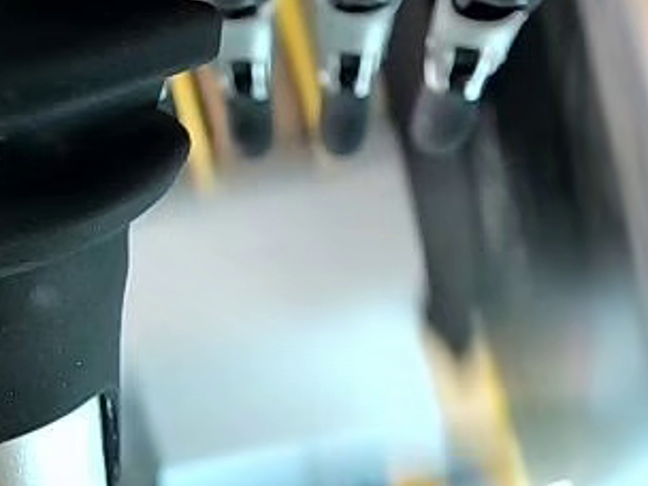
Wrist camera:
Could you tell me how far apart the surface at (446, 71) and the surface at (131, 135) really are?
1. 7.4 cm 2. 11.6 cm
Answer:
2. 11.6 cm
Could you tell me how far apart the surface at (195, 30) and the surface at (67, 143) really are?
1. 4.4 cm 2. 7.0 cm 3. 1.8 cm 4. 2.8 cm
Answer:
3. 1.8 cm
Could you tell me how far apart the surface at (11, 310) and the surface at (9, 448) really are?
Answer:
2.1 cm
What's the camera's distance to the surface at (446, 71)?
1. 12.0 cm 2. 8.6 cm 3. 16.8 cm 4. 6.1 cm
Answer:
3. 16.8 cm
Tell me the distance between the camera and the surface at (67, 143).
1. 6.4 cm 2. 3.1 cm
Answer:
1. 6.4 cm
